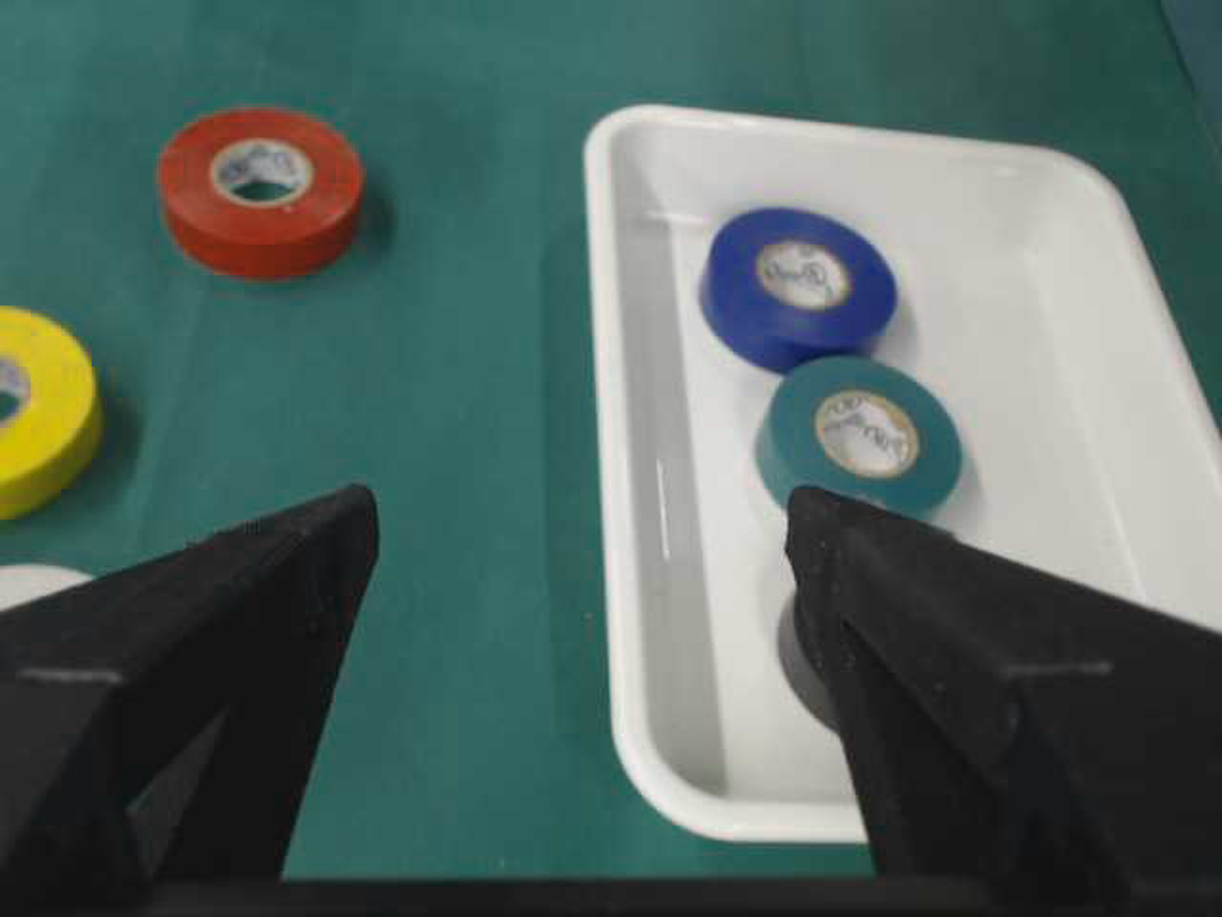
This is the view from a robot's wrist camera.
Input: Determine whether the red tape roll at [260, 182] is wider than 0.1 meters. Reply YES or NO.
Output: NO
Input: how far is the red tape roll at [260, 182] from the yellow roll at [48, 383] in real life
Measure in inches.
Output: 5 inches
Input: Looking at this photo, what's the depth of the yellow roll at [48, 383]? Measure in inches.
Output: 15 inches
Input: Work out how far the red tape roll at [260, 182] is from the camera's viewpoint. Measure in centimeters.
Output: 47 centimeters
